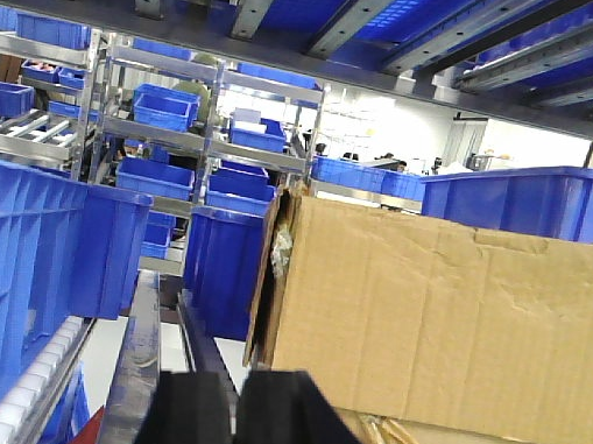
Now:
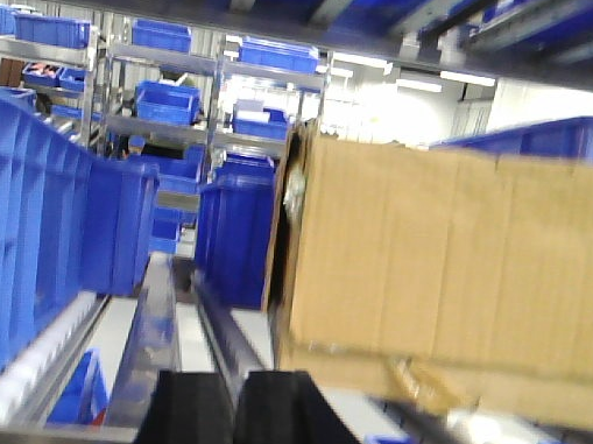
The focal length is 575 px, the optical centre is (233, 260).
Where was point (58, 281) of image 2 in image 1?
[47, 313]
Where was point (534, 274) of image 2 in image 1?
[505, 342]
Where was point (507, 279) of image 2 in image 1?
[479, 345]
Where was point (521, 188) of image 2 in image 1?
[497, 259]
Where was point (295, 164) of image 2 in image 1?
[283, 223]
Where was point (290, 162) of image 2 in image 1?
[279, 219]
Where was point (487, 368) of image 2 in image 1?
[456, 429]
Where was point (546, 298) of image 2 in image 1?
[516, 366]
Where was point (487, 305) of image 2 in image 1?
[459, 369]
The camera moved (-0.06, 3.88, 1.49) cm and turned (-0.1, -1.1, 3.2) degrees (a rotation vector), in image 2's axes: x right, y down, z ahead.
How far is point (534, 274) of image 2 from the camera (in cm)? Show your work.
In image 1: (505, 342)
Lens distortion: small
Without the rotation = (505, 342) rotated by (0.1, 1.1, -3.2) degrees = (523, 326)
Parallax in y = 326 - 274 = 52 px
Pixels from centre = 326 - 260 = 66 px
Depth = (focal length · move down - pixels from centre · move ahead) / parallax = (575 · 3.88 - 66 · 1.49) / 52 = (2231 - 98.34) / 52 = 2132.66 / 52 = 41.0 cm
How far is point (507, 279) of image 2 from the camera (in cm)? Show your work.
In image 1: (479, 345)
Lens distortion: small
Without the rotation = (479, 345) rotated by (0.1, 1.1, -3.2) degrees = (496, 330)
Parallax in y = 330 - 279 = 51 px
Pixels from centre = 330 - 260 = 70 px
Depth = (focal length · move down - pixels from centre · move ahead) / parallax = (575 · 3.88 - 70 · 1.49) / 51 = (2231 - 104.3) / 51 = 2126.7 / 51 = 41.7 cm
